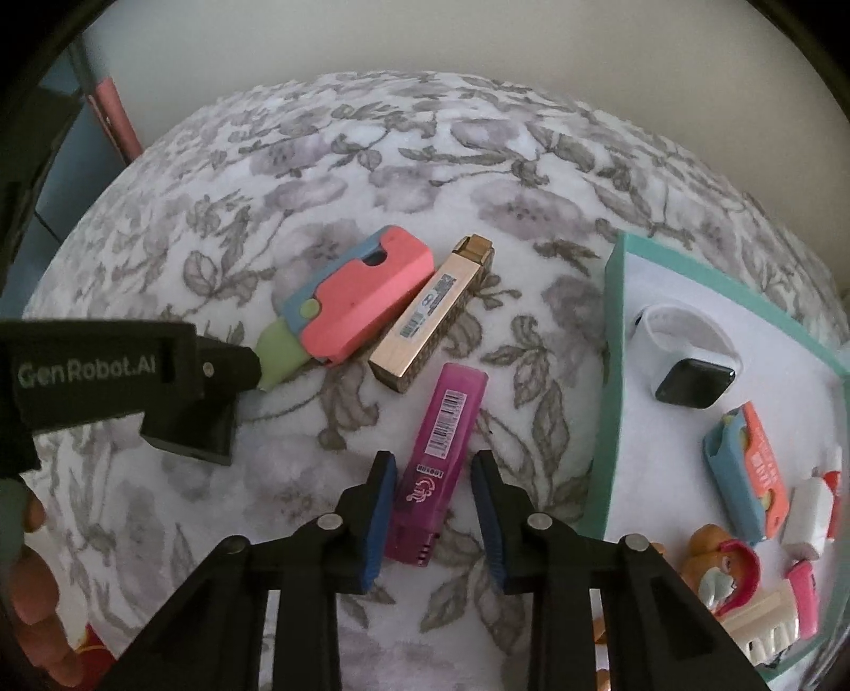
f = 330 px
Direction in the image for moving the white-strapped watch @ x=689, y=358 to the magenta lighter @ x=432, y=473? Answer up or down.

down

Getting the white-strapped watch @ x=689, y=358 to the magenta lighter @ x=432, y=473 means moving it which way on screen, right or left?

left

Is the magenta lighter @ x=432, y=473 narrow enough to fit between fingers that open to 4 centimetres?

yes

